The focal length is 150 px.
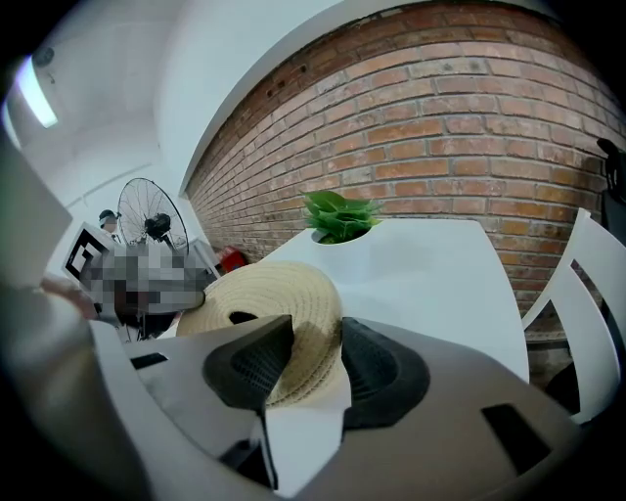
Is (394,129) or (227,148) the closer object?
(394,129)

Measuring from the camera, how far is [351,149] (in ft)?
1.476

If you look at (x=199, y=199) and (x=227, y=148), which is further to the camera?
(x=199, y=199)

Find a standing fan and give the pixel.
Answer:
[155,226]

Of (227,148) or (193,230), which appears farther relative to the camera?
(193,230)

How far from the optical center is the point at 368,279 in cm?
26.6

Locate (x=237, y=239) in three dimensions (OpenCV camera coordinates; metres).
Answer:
(-0.767, -0.062, 1.382)

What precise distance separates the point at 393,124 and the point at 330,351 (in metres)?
0.552

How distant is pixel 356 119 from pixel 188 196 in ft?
8.674

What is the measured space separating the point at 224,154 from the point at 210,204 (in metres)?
0.765

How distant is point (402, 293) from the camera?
21.4cm

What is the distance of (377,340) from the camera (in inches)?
2.73

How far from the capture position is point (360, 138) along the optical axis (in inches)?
16.34

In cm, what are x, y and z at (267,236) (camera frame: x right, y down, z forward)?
(-32.8, -6.5, 101.5)

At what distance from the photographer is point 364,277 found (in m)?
0.268

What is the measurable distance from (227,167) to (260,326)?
1183mm

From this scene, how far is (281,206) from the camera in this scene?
787 mm

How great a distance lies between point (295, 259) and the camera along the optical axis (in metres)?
0.422
